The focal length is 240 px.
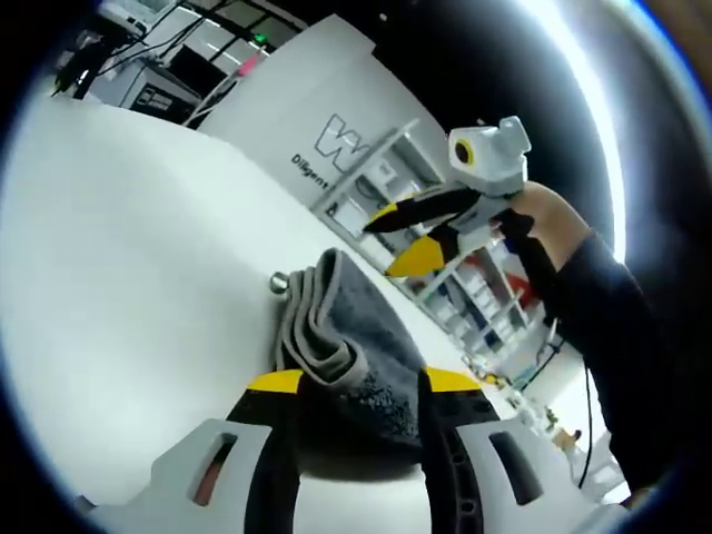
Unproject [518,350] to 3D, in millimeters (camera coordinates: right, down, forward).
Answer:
(3841, 2034, 4483)

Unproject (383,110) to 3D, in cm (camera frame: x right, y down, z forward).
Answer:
(28.3, -189.2, 240.2)

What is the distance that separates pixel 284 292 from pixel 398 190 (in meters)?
2.194

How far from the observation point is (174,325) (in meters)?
0.101

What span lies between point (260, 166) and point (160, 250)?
8.721 feet

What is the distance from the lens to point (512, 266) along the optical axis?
382.1 centimetres

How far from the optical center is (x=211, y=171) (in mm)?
359

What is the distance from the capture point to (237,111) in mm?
1975

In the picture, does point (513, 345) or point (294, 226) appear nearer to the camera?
point (294, 226)

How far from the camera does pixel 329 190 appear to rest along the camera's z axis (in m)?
2.627

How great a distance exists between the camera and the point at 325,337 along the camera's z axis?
148 mm

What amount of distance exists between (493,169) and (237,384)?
28.3 cm

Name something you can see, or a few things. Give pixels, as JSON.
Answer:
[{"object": "white table", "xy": [134, 257]}, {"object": "shelf rack", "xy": [388, 200]}, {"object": "grey folded towel", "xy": [350, 333]}]

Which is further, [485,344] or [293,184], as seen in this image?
[485,344]

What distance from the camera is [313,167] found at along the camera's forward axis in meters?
2.478

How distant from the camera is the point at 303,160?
7.946 feet

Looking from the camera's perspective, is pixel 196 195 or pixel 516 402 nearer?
pixel 196 195

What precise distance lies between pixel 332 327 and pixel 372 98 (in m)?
2.989
